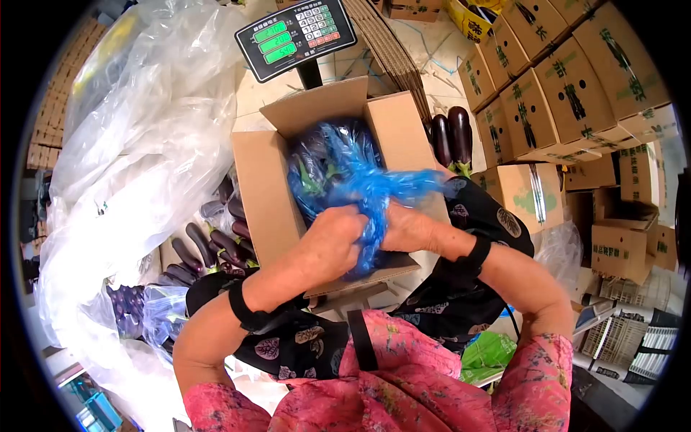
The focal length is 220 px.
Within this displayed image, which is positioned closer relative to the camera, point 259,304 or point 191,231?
point 259,304

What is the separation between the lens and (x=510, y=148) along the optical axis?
0.50m

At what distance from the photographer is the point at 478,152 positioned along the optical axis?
27.28 inches

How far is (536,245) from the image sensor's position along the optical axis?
666 millimetres

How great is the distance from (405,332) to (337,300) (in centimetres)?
34.2

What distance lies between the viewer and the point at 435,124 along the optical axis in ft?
2.06

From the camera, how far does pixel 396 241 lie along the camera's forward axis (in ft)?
0.86

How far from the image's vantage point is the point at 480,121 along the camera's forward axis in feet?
2.10

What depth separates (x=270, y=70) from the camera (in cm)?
36.6

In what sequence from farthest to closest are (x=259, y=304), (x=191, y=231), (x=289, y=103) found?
(x=191, y=231) > (x=289, y=103) > (x=259, y=304)

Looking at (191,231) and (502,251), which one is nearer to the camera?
(502,251)

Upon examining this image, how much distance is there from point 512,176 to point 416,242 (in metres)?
0.46

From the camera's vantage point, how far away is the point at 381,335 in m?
0.38

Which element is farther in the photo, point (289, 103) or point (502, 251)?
point (289, 103)

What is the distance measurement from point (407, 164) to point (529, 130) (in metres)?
0.39

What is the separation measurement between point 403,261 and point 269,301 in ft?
0.72

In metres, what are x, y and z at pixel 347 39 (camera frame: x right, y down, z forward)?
(-0.017, -0.402, 0.359)

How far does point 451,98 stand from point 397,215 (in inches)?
26.53

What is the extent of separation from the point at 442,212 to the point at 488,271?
15.7cm

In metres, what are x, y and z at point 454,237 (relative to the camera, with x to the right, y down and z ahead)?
(0.116, 0.016, 0.242)

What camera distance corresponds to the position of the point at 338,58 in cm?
65.0

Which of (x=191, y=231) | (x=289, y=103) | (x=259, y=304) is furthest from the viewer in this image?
(x=191, y=231)

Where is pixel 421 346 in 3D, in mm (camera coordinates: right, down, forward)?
(126, 235, 361)
